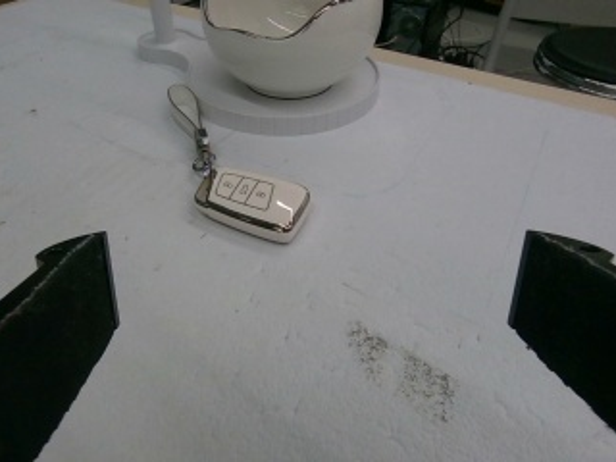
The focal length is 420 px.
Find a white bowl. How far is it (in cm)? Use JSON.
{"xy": [289, 43], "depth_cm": 27.0}
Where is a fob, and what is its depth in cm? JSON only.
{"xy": [255, 203], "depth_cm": 23.3}
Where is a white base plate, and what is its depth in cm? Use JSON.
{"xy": [243, 110], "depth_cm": 31.5}
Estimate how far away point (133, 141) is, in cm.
31.0
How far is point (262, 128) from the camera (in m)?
0.311
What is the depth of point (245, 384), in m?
0.174
